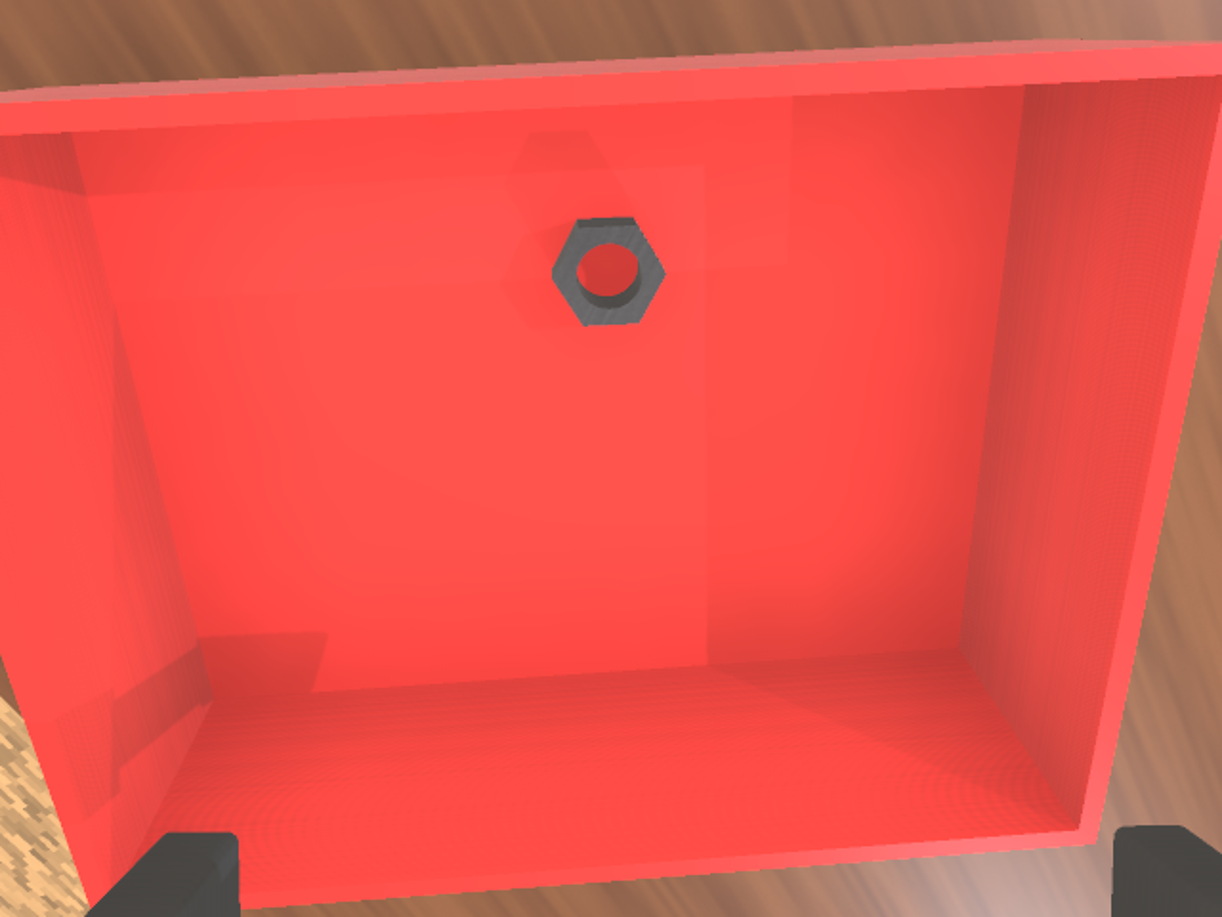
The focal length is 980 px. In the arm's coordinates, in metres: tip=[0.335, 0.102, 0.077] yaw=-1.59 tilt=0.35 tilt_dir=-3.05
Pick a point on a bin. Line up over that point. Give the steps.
Bin: pixel (604, 526)
Going straight down, the gripper lands at: (617, 473)
Error right in the picture ~ -0.003 m
Error up in the picture ~ -0.013 m
Picture right, in the arm's axes = (cos(yaw), sin(yaw)) = (cos(-1.59), sin(-1.59)) = (-0.019, -1.000)
Picture up, in the arm's axes = (-sin(yaw), cos(yaw)) = (1.000, -0.019)
Move = error right * picture right + error up * picture up = -0.003 * (-0.019, -1.000) + (-0.013) * (1.000, -0.019) = (-0.013, 0.003) m
New position = tip + move = (0.335, 0.102) + (-0.013, 0.003) = (0.322, 0.105) m
Distance to move = sqrt((-0.013)**2 + 0.003**2) = 0.013 m
Lined up to begin with (within 0.02 m)? 0.013 < 0.02, so yes
